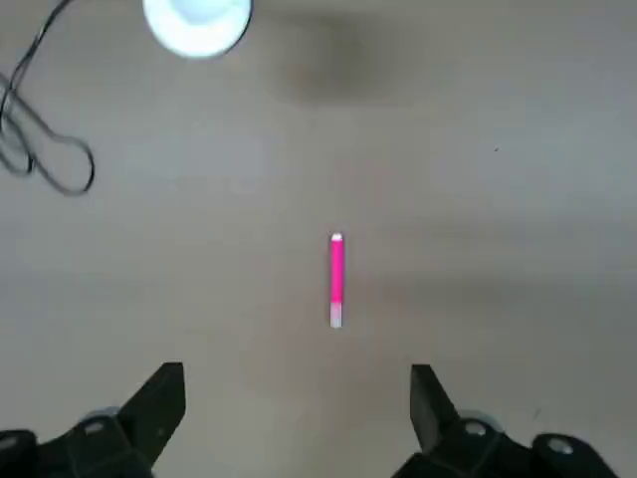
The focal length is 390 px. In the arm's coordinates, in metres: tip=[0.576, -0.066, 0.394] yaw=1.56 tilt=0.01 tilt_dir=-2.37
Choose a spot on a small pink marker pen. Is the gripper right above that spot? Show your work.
Small pink marker pen: pixel (336, 246)
Where the gripper would land: (321, 247)
Error right in the image ≈ 0.021 m
Error up in the image ≈ 0.003 m
Image right, in the arm's axes = (cos(yaw), sin(yaw)) = (cos(1.56), sin(1.56)) = (0.011, 1.000)
Image up, in the arm's axes = (-sin(yaw), cos(yaw)) = (-1.000, 0.011)
Move = error right × image right + error up × image up = 0.021 × (0.011, 1.000) + 0.003 × (-1.000, 0.011) = (-0.003, 0.021) m
Goal = tip + move = (0.576, -0.066) + (-0.003, 0.021) = (0.573, -0.045) m
Length of the move = √((-0.003)² + 0.021²) = 0.021 m
Lined up (within 0.02 m)? 0.021 ≥ 0.02, so no
